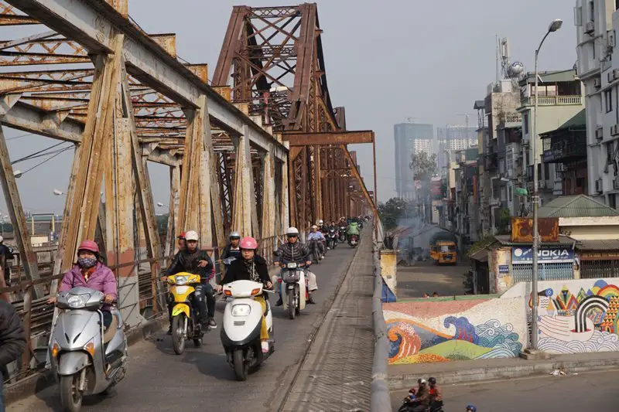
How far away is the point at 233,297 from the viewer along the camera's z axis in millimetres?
8109

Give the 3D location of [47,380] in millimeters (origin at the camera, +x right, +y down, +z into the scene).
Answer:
(-2584, 1725, 7613)

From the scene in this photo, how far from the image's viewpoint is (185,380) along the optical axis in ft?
26.4

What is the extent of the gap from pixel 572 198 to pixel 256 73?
17.2m

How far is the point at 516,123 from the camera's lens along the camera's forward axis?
63656 mm

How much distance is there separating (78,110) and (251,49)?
19367mm

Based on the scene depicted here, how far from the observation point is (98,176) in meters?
10.0

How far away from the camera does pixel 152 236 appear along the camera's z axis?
41.8ft

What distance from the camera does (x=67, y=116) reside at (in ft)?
63.0

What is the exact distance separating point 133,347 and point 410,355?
14.2m

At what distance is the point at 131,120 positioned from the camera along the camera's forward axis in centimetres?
1135

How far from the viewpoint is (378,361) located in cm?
754

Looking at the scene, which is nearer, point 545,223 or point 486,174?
point 545,223

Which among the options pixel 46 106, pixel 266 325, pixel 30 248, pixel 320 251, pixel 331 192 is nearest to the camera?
pixel 266 325

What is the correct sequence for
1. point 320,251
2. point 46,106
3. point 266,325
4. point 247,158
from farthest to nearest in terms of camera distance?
1. point 320,251
2. point 247,158
3. point 46,106
4. point 266,325

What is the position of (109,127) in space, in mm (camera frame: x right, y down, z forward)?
(-2675, -1045, 10320)

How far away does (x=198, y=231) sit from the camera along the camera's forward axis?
16828mm

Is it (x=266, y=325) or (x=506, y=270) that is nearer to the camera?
(x=266, y=325)

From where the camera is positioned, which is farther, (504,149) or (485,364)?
(504,149)

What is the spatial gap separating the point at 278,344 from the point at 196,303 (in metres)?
1.38

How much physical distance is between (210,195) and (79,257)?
32.1 ft

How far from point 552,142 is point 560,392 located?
32718 millimetres

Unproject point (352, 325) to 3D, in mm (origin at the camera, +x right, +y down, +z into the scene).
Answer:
(706, 1959, 12688)
